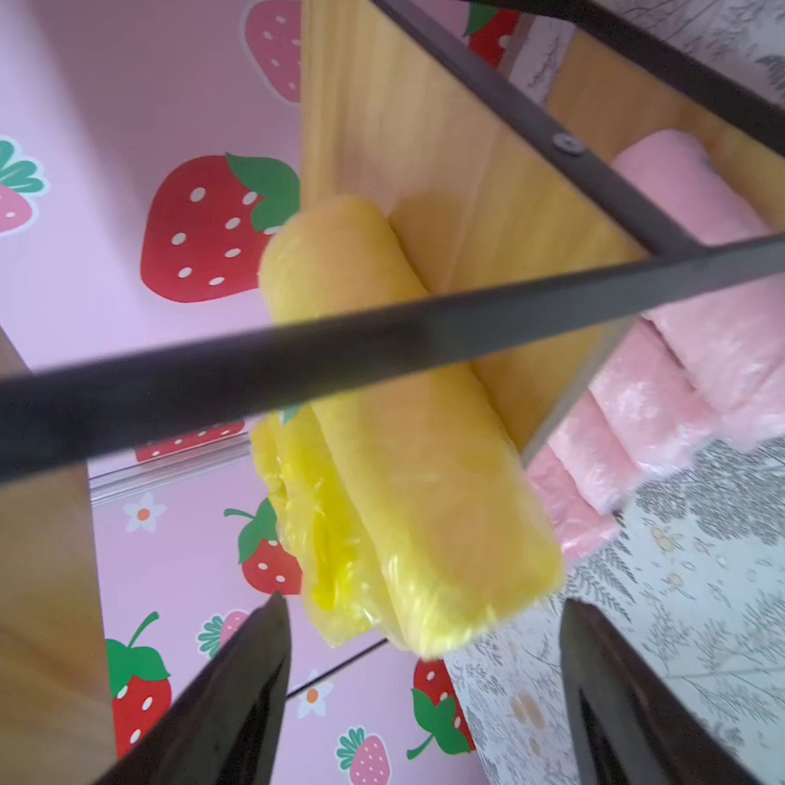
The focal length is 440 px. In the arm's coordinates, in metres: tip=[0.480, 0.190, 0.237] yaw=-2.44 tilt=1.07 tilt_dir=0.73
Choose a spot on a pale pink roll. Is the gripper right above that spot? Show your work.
Pale pink roll: pixel (661, 420)
Spot straight below the gripper: (561, 560)
Gap right in the image ≈ -0.056 m, after correcting for the viewing angle (in raw pixels, the point is right of the landing spot)
Gap up in the image ≈ -0.029 m, after correcting for the viewing angle (in raw pixels, the point is above the landing spot)
Image right, in the arm's axes = (cos(yaw), sin(yaw)) = (cos(-2.44), sin(-2.44)) = (-0.764, -0.645)
Image up, in the arm's axes = (-sin(yaw), cos(yaw)) = (0.645, -0.764)
Move = gap right * image right + gap up * image up = -0.056 * (-0.764, -0.645) + (-0.029) * (0.645, -0.764) = (0.024, 0.058) m
Goal = tip + move = (0.480, 0.190) + (0.024, 0.058) = (0.504, 0.248) m
Length of the move = sqrt(0.024^2 + 0.058^2) = 0.063 m
Lined up (within 0.02 m)? 0.063 >= 0.02, so no
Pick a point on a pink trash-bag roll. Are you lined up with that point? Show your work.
Pink trash-bag roll: pixel (766, 358)
Spot straight below the gripper: (561, 560)
Gap right in the image ≈ -0.023 m, after correcting for the viewing angle (in raw pixels, the point is right of the landing spot)
Gap up in the image ≈ 0.017 m
Image right, in the arm's axes = (cos(yaw), sin(yaw)) = (cos(-2.44), sin(-2.44)) = (-0.764, -0.645)
Image up, in the arm's axes = (-sin(yaw), cos(yaw)) = (0.645, -0.764)
Move = gap right * image right + gap up * image up = -0.023 * (-0.764, -0.645) + 0.017 * (0.645, -0.764) = (0.029, 0.002) m
Goal = tip + move = (0.480, 0.190) + (0.029, 0.002) = (0.509, 0.192) m
Length of the move = sqrt(0.029^2 + 0.002^2) = 0.029 m
Lined up (within 0.02 m)? 0.029 >= 0.02, so no
